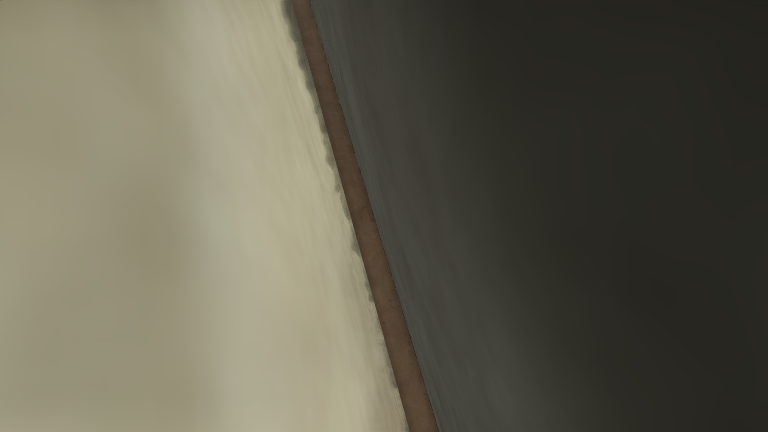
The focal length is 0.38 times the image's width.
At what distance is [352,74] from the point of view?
1.12 metres

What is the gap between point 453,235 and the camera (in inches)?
16.37

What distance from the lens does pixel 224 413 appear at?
14.4cm

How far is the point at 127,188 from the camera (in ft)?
0.41

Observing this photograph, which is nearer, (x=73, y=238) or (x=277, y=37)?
(x=73, y=238)

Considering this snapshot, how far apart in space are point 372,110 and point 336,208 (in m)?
0.51

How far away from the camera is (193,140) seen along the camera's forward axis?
7.52 inches

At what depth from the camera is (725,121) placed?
9.3 centimetres

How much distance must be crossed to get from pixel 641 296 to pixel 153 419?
20.2 cm

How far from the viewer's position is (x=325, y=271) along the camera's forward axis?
0.55m

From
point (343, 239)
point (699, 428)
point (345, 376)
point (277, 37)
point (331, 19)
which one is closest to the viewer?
point (699, 428)

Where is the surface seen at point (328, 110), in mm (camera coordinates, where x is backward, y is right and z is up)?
(-3148, -568, 1080)

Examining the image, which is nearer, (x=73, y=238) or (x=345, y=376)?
(x=73, y=238)

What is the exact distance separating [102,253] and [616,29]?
202 millimetres

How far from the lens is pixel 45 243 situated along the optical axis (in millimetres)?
86

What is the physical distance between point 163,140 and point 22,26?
6.4 cm

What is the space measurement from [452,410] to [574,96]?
1.11 m

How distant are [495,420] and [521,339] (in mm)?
276

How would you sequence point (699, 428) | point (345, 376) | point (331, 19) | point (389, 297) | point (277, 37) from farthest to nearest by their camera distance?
1. point (389, 297)
2. point (331, 19)
3. point (277, 37)
4. point (345, 376)
5. point (699, 428)

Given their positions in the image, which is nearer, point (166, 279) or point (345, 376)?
point (166, 279)

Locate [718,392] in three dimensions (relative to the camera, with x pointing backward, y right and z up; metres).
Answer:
(-0.118, 0.129, -0.068)

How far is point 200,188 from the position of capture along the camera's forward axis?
0.599ft

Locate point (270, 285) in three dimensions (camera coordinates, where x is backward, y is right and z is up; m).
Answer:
(-0.253, -0.093, -0.057)
